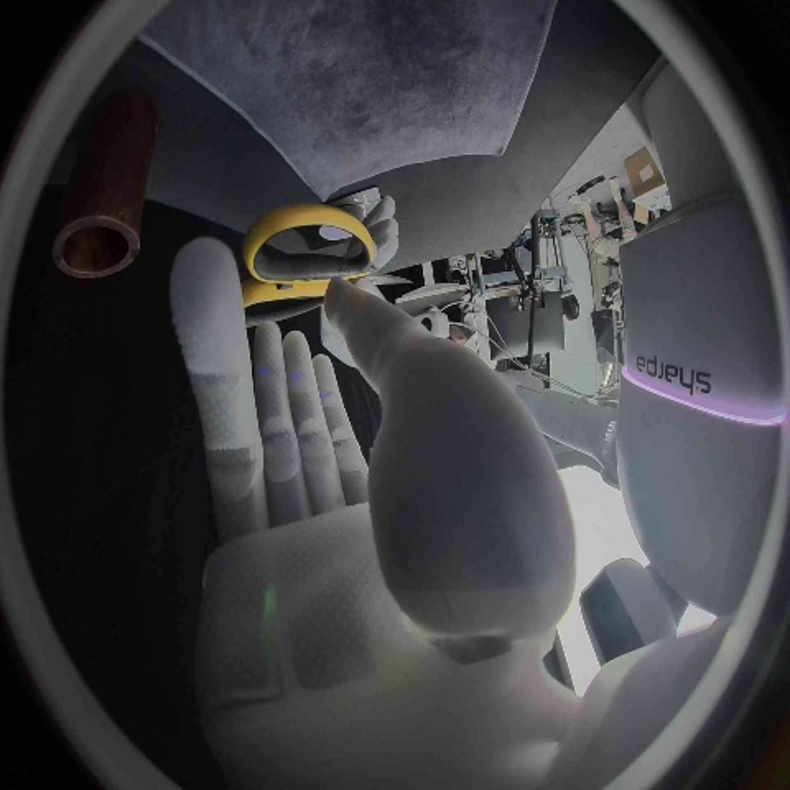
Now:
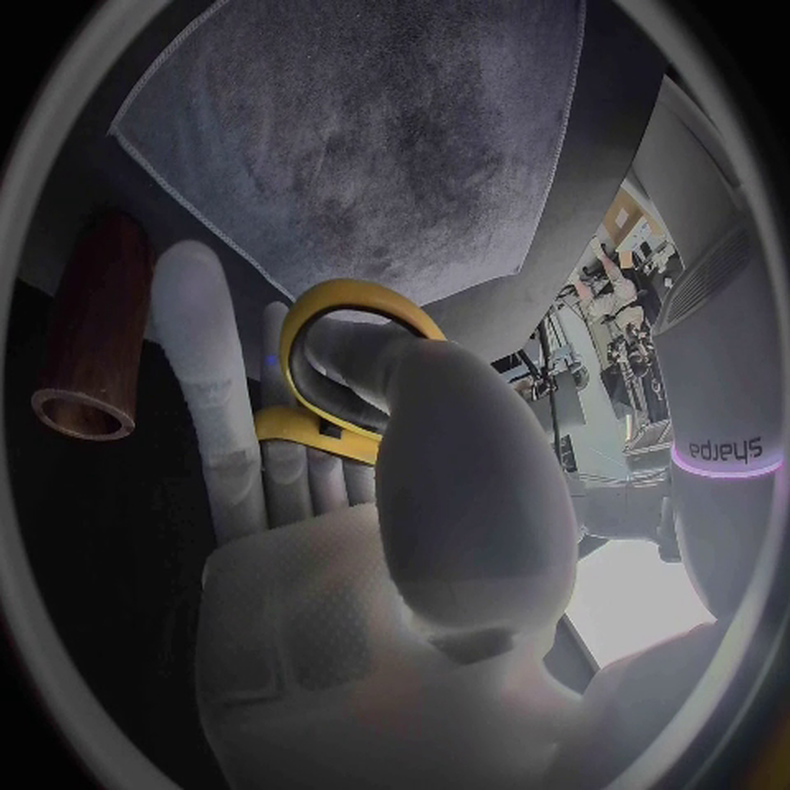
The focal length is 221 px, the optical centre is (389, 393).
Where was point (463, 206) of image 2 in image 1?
[440, 76]
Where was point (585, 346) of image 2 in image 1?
[581, 278]
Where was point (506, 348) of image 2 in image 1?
[492, 239]
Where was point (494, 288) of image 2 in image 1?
[476, 166]
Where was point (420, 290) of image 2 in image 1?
[399, 149]
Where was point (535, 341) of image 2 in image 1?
[527, 250]
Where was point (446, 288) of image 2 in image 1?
[425, 153]
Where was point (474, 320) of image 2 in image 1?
[456, 194]
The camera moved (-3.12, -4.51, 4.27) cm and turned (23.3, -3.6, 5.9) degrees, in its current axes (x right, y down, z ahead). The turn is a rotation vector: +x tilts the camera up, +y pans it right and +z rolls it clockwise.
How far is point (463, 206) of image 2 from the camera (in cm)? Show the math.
Match in image 1: (440, 76)
Lens distortion: too large to triangulate
Estimated depth ≈ 17.3 cm
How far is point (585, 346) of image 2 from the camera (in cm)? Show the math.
Match in image 1: (581, 278)
Lens distortion: too large to triangulate
Estimated depth ≈ 229.0 cm
